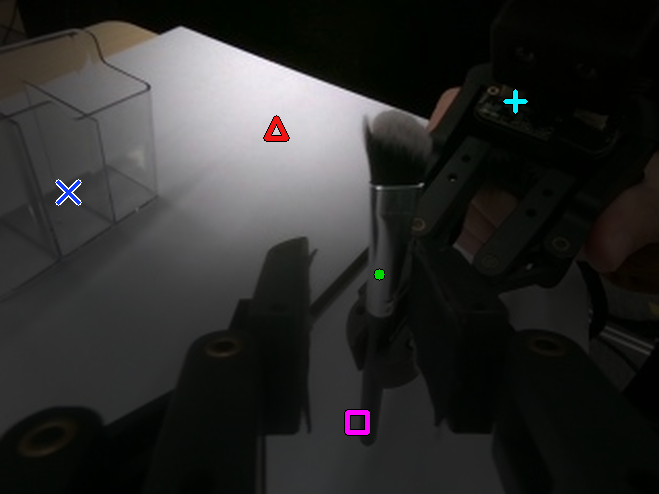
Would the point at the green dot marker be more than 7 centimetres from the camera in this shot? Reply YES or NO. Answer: YES
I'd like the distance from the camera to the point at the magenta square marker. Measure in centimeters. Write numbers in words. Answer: twenty-three centimetres
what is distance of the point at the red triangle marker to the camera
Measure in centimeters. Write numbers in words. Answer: forty-two centimetres
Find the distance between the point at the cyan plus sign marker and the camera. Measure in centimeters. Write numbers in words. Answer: sixteen centimetres
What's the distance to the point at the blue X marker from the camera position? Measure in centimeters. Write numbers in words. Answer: twenty-four centimetres
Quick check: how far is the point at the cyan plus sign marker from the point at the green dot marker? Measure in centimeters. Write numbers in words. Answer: eleven centimetres
